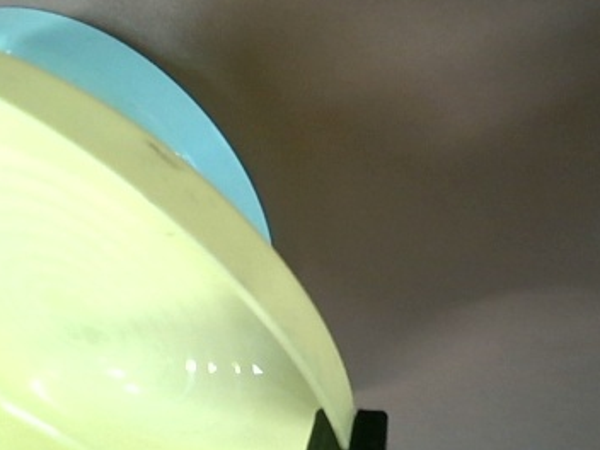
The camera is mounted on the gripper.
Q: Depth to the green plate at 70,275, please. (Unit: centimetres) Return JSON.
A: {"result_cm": 17.2}
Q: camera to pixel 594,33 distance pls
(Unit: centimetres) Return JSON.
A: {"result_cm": 17.5}
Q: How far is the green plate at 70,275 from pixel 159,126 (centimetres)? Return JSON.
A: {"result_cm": 8.9}
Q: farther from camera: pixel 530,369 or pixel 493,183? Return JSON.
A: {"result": "pixel 530,369"}
